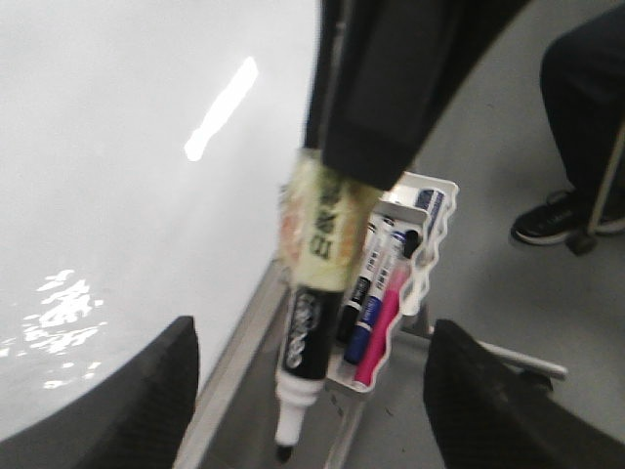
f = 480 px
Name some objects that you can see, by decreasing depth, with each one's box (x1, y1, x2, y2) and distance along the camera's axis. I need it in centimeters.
- black shoe: [511, 192, 625, 245]; 125.7 cm
- white plastic basket: [327, 172, 459, 398]; 63.6 cm
- blue marker: [344, 232, 405, 364]; 42.5 cm
- pink marker: [354, 231, 420, 387]; 42.4 cm
- black marker: [275, 160, 381, 462]; 14.8 cm

